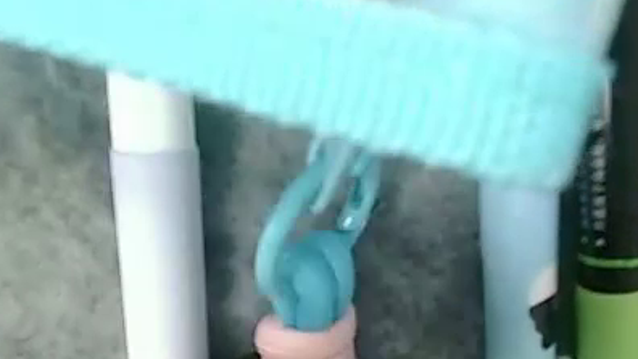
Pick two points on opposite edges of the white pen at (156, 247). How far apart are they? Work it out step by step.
True size ≈ 1.2 cm
Edges: (118, 250), (203, 245)
Size in pixels = √((203 - 118)² + (250 - 245)²) = 85 px
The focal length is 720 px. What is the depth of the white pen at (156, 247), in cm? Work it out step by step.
Depth = focal length × true size / size in pixels = 720 × 1.2 / 85 = 10.2 cm
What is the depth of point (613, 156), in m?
0.099
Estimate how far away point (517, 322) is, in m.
0.108
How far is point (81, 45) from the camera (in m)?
0.063
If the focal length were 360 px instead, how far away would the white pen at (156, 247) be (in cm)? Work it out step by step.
Depth = focal length × true size / size in pixels = 360 × 1.2 / 85 = 5.1 cm
